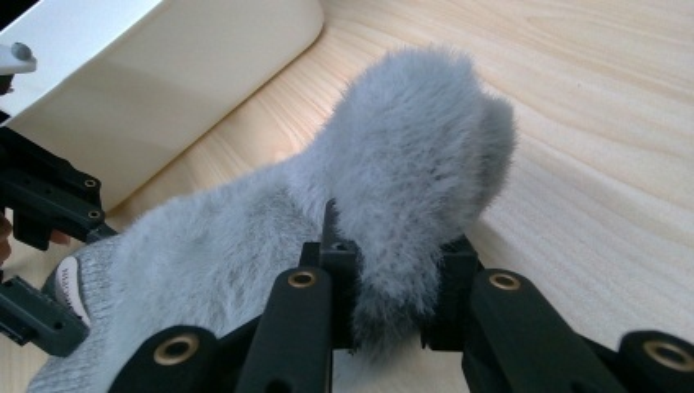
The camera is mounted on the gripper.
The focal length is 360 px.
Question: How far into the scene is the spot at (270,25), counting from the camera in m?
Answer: 0.257

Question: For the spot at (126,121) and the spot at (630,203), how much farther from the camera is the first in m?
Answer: 0.092

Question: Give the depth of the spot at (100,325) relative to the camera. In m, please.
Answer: 0.161

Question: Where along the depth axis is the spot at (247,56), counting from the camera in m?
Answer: 0.261

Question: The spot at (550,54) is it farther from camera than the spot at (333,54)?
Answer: No.

